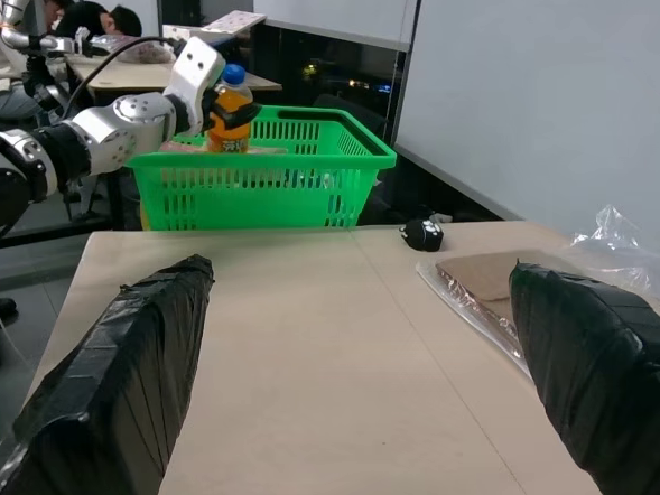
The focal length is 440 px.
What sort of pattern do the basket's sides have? The sides are covered in rows of narrow vertical slots.
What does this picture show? It shows a robot workspace where a white robotic arm is holding a bottle of orange liquid at a green basket beyond a light-coloured table.
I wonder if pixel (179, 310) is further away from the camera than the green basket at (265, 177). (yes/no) no
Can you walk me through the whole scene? A pale tabletop fills the middle, with two black-wrapped gripper fingers reaching in from the bottom corners. At the back, a white robot arm holds an orange bottle with a blue cap over a green plastic basket. Clear plastic packaging with something brown lies on the right, and large pale panels and a desk with people can be seen behind.
